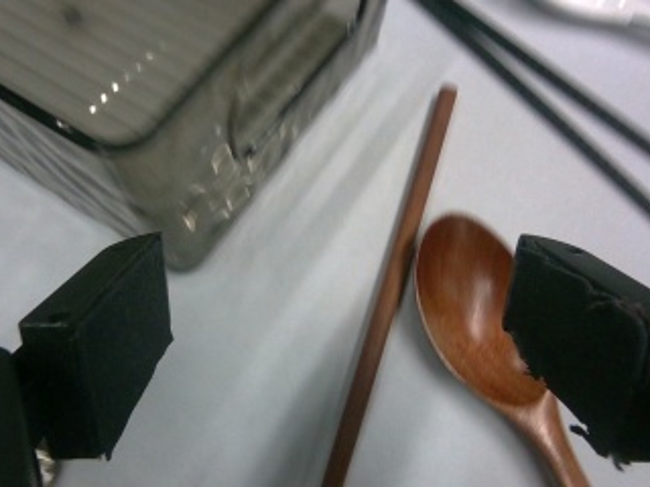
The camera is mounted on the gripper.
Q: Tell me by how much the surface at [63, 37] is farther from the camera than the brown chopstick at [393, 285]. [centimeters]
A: 4 centimetres
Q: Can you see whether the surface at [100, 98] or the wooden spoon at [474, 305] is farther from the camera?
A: the surface at [100, 98]
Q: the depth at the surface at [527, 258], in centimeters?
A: 9 centimetres
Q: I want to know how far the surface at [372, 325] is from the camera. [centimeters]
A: 16 centimetres
